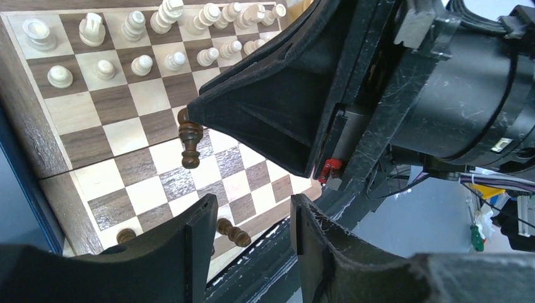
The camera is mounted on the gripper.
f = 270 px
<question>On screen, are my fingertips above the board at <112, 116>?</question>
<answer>No.</answer>
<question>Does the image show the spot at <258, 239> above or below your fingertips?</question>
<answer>In the image, the spot at <258, 239> is below the fingertips.</answer>
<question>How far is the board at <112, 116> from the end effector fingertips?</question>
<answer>The fingertips are 167mm from the board at <112, 116>.</answer>
